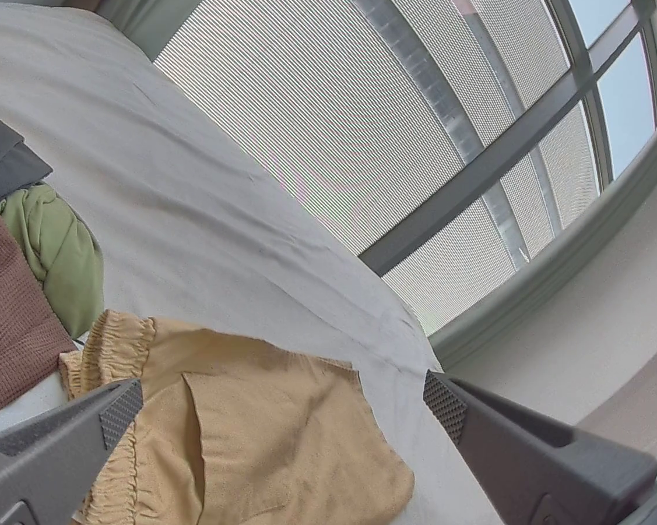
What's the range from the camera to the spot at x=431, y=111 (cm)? Roughly 123.6 cm.
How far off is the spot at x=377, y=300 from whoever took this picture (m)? It's about 1.145 m away.
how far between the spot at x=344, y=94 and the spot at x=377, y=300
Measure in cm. Somewhere around 81.7 cm.
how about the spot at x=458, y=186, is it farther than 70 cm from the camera yes
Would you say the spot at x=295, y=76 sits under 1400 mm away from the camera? yes
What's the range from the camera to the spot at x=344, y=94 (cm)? About 109.9 cm from the camera.
